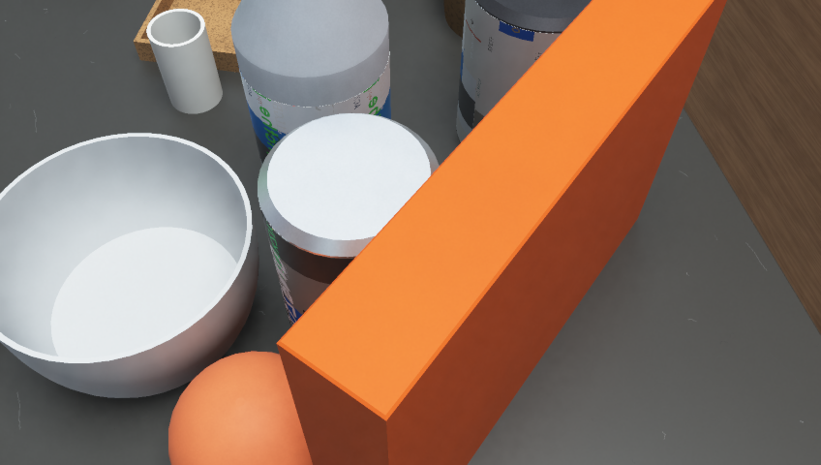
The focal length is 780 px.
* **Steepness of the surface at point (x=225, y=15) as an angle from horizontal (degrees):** 0°
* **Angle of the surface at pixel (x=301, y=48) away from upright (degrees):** 32°
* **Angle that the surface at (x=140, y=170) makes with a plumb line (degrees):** 5°
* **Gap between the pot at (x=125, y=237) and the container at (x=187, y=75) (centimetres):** 7.5 cm
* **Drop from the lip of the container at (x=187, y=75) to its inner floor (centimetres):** 4.3 cm
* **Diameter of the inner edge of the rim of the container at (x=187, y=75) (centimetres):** 2.7 cm
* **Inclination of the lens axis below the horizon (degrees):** 55°
